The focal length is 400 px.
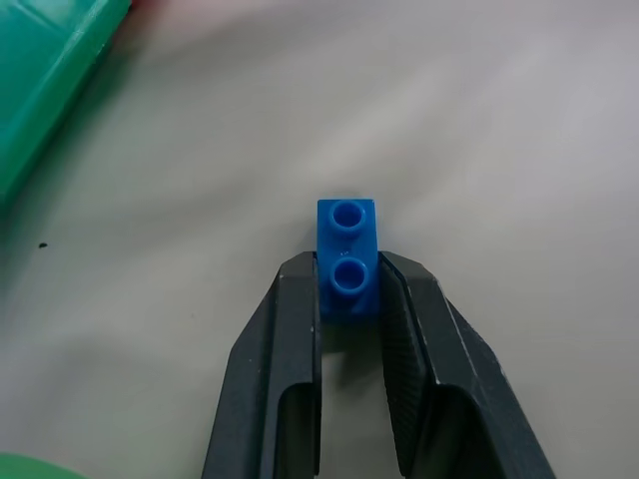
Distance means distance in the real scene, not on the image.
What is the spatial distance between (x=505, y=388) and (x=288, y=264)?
47 millimetres

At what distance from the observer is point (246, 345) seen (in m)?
0.067

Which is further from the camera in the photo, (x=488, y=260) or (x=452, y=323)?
(x=488, y=260)

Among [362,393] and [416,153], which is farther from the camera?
[416,153]

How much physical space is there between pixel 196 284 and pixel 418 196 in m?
0.074

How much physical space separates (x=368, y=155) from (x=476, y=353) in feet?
0.282

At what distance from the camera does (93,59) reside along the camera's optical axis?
0.144 meters

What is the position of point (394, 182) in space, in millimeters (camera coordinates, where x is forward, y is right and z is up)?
(128, 24, 19)

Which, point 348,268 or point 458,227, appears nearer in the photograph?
point 348,268

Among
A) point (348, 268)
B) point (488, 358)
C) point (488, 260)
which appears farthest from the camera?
point (488, 260)

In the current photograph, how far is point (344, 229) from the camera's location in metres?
0.095

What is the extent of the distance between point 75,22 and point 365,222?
5.10 inches

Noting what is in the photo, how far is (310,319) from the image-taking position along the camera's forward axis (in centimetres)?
6.8

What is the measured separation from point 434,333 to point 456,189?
72 millimetres

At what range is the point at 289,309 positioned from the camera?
0.070 metres

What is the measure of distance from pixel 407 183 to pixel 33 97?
12.3 centimetres

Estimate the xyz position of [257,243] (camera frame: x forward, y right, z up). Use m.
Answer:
(0.123, -0.019, -0.001)

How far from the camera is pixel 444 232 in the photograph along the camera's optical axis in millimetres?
117

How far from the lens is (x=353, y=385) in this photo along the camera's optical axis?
0.317ft

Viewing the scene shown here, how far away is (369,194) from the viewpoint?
0.415 ft

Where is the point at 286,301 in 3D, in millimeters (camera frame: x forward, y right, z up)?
(71, -6, -11)

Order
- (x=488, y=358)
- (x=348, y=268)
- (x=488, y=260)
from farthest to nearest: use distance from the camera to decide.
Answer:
(x=488, y=260) → (x=348, y=268) → (x=488, y=358)

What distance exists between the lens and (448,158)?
5.17 inches
